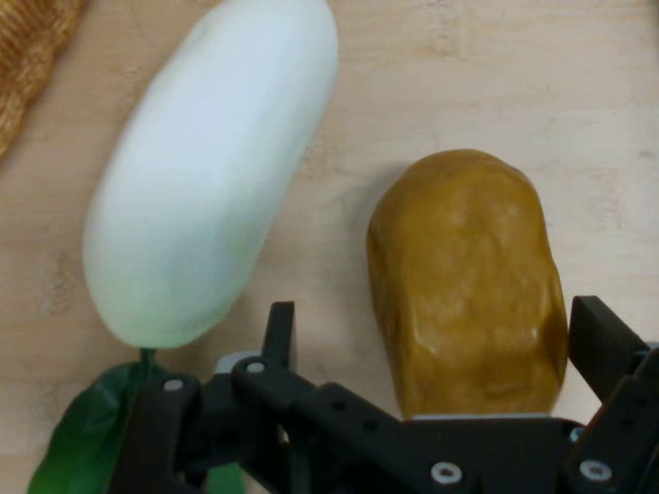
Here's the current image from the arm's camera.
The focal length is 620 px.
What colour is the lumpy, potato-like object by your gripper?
Yellowish brown

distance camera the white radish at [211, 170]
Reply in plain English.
7.3 inches from the camera.

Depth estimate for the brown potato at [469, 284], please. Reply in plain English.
Roughly 6.9 inches.

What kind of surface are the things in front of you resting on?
They are resting on a light surface with a wood-grain look.

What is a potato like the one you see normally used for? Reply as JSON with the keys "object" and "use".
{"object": "potato", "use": "cooking and eating"}

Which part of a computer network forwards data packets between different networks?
A router

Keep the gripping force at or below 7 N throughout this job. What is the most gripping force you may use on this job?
The most gripping force I may use is 7 N.

